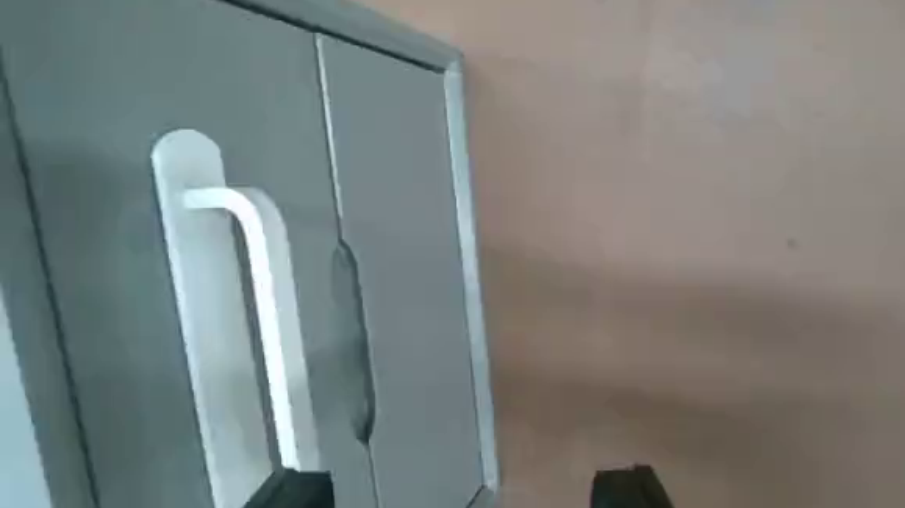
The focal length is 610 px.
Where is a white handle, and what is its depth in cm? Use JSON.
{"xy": [189, 172], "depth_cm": 21.1}
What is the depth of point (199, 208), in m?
0.211
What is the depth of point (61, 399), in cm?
16.4
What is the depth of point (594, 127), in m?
0.415
